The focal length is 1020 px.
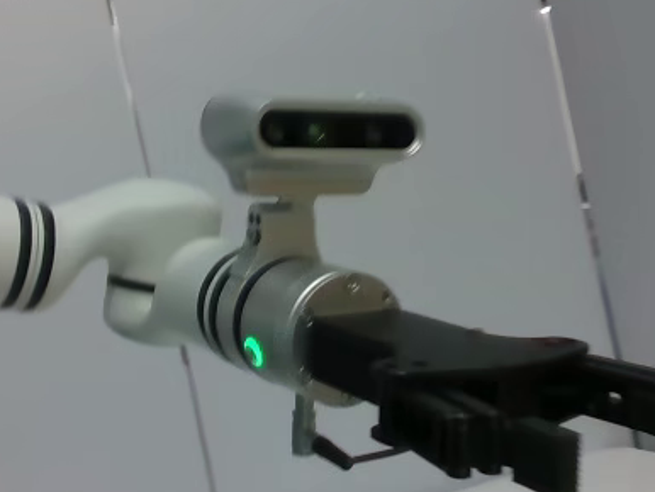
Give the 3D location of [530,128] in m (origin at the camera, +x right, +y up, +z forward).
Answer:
(0.190, 0.111, 0.969)

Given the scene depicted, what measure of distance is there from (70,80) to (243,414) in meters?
0.32

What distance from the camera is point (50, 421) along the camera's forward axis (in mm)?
836

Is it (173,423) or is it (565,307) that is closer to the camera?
(173,423)

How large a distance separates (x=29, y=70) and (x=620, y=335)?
582mm

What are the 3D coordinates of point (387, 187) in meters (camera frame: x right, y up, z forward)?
(0.055, 0.053, 0.930)

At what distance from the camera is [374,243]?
0.93 m

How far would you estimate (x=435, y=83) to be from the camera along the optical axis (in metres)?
0.95

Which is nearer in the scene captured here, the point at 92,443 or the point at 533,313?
the point at 92,443

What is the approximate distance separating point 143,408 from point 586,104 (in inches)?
18.89

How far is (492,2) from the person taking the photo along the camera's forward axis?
96.4 centimetres

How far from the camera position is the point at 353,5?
929mm

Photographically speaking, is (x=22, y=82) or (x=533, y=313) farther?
(x=533, y=313)

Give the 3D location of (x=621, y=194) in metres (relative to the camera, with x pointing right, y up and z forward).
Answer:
(0.262, 0.046, 0.922)

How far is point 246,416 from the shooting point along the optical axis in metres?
0.89

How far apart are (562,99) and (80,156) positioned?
449mm

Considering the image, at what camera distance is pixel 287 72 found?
91.1cm

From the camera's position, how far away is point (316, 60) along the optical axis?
918 millimetres

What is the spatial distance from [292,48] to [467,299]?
0.28m

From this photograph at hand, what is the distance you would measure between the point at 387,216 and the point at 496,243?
0.11 meters

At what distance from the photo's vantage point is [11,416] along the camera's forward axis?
0.83 m
